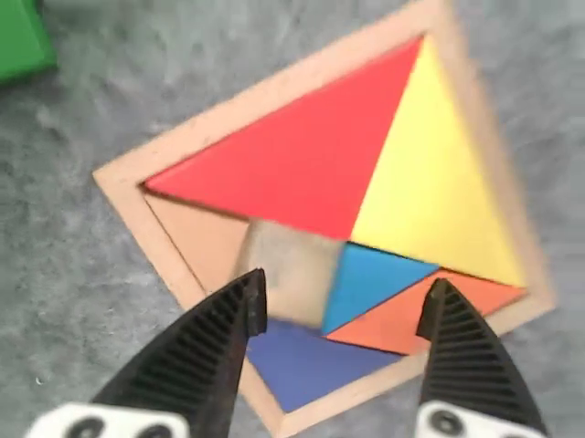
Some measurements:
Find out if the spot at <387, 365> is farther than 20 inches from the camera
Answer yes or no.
No.

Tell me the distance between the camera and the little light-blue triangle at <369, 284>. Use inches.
5.9 inches.

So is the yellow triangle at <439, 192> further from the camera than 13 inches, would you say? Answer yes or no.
No.

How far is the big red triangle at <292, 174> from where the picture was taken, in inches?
5.5 inches.

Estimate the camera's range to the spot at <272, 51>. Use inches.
5.4 inches.

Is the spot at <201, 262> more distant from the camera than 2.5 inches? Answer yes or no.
Yes.

